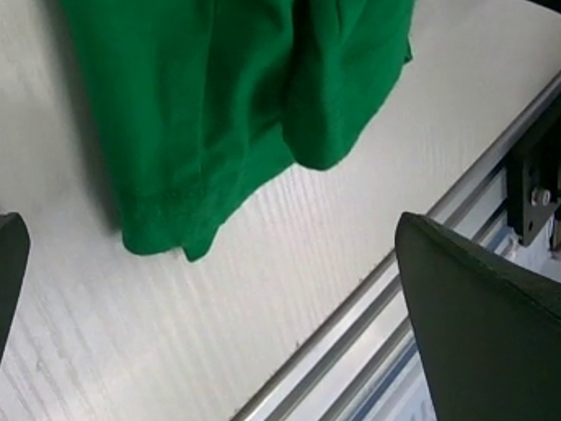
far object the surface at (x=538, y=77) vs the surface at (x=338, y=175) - the surface at (x=538, y=77)
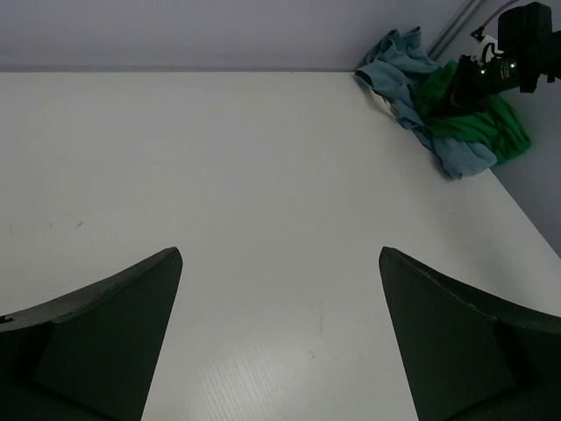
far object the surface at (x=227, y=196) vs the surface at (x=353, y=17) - the surface at (x=353, y=17)
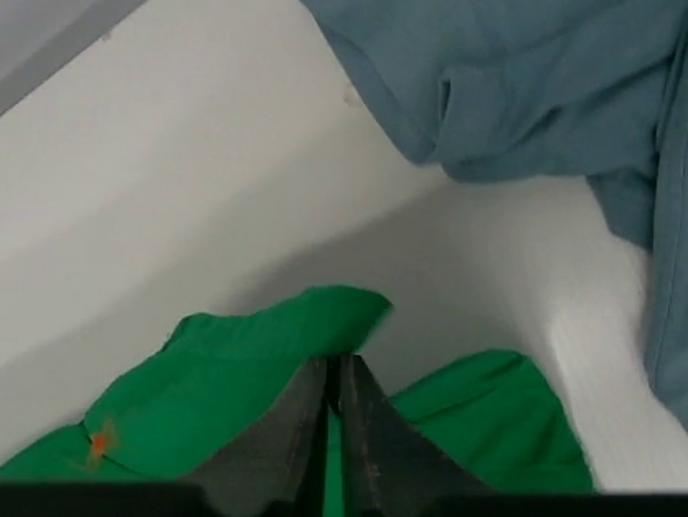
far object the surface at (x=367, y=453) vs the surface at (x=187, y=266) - the surface at (x=187, y=266)
